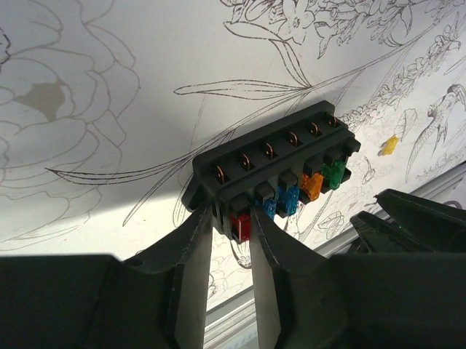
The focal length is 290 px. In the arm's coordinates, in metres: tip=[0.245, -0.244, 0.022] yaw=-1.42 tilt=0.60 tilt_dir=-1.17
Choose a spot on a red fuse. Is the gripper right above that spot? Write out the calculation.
Red fuse: at (242, 225)
Where the gripper would land: (221, 209)
Offset right in the image ≈ 0.002 m
Offset up in the image ≈ 0.003 m
Image right, in the arm's axes = (cos(yaw), sin(yaw)) = (cos(-1.42), sin(-1.42)) = (0.150, -0.989)
Image up, in the arm's axes = (-sin(yaw), cos(yaw)) = (0.989, 0.150)
Move = offset right × image right + offset up × image up = 0.002 × (0.150, -0.989) + 0.003 × (0.989, 0.150) = (0.003, -0.002) m
Target = tip + move = (0.245, -0.244) + (0.003, -0.002) = (0.248, -0.246) m
Length of the move = √(0.003² + (-0.002)²) = 0.004 m
Lined up (within 0.02 m)? 0.004 < 0.02, so yes
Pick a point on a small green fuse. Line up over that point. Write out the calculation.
Small green fuse: at (333, 172)
Where the gripper would land: (221, 209)
Offset right in the image ≈ 0.067 m
Offset up in the image ≈ 0.005 m
Image right, in the arm's axes = (cos(yaw), sin(yaw)) = (cos(-1.42), sin(-1.42)) = (0.150, -0.989)
Image up, in the arm's axes = (-sin(yaw), cos(yaw)) = (0.989, 0.150)
Move = offset right × image right + offset up × image up = 0.067 × (0.150, -0.989) + 0.005 × (0.989, 0.150) = (0.015, -0.066) m
Target = tip + move = (0.245, -0.244) + (0.015, -0.066) = (0.260, -0.310) m
Length of the move = √(0.015² + (-0.066)²) = 0.068 m
Lined up already (within 0.02 m)? 0.068 ≥ 0.02, so no
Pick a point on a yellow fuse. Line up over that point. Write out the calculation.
Yellow fuse: at (390, 143)
Where the gripper would land: (221, 209)
Offset right in the image ≈ 0.198 m
Offset up in the image ≈ -0.045 m, ignoring height (the point only appears above the landing spot because of the viewpoint)
Image right, in the arm's axes = (cos(yaw), sin(yaw)) = (cos(-1.42), sin(-1.42)) = (0.150, -0.989)
Image up, in the arm's axes = (-sin(yaw), cos(yaw)) = (0.989, 0.150)
Move = offset right × image right + offset up × image up = 0.198 × (0.150, -0.989) + (-0.045) × (0.989, 0.150) = (-0.015, -0.203) m
Target = tip + move = (0.245, -0.244) + (-0.015, -0.203) = (0.230, -0.447) m
Length of the move = √((-0.015)² + (-0.203)²) = 0.204 m
Lined up already (within 0.02 m)? 0.204 ≥ 0.02, so no
